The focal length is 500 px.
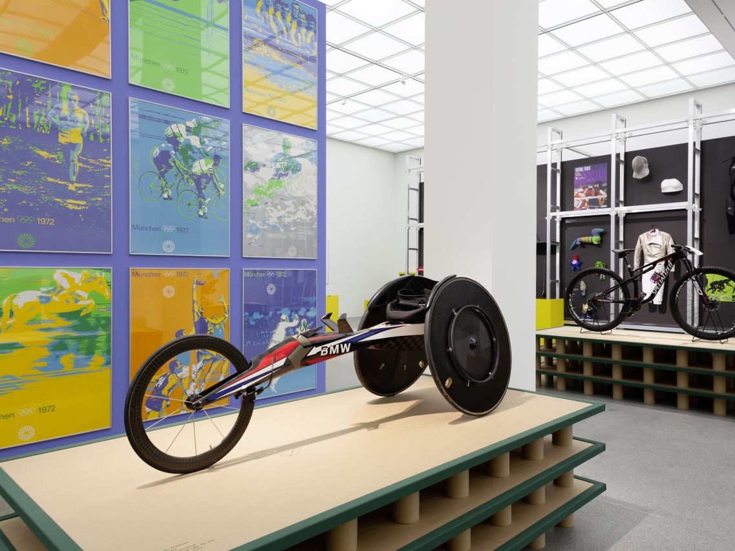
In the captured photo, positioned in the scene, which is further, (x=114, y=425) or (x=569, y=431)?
(x=114, y=425)

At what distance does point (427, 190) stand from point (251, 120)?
1489 millimetres

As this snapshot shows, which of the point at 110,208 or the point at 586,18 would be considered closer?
the point at 110,208

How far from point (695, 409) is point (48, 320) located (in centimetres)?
461

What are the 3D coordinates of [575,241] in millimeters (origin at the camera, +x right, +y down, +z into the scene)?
(3504, -576, 8286)

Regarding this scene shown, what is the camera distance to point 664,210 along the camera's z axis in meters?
7.36

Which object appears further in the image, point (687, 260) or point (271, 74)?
point (687, 260)

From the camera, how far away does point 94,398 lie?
291 centimetres

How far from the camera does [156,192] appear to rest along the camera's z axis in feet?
10.2

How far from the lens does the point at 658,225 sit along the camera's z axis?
745cm

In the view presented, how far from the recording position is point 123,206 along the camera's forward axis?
9.84 ft

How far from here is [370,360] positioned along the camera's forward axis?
1987 millimetres

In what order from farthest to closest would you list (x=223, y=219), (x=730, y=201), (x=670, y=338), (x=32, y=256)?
(x=730, y=201) → (x=670, y=338) → (x=223, y=219) → (x=32, y=256)

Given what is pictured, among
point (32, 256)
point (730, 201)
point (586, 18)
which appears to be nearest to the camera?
point (32, 256)

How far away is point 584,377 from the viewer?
4407mm

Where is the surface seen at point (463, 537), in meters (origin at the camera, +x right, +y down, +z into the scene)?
(0.27, 0.74, 1.40)

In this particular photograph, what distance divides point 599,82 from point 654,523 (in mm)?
7436

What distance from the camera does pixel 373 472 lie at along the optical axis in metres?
1.26

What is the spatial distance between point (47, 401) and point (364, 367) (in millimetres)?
1925

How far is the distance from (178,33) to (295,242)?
1.56 meters

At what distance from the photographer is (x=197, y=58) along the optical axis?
3272 millimetres

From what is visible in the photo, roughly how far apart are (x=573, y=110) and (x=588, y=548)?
881cm

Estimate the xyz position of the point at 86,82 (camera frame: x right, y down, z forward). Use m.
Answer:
(-1.59, -1.10, 2.88)
